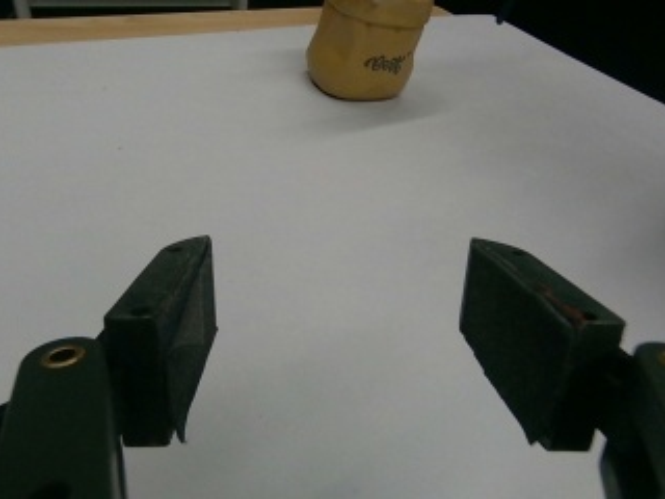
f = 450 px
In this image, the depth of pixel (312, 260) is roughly 23.1 centimetres.
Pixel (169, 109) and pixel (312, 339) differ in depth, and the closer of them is pixel (312, 339).
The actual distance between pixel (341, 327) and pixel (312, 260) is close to 4.1 centimetres.
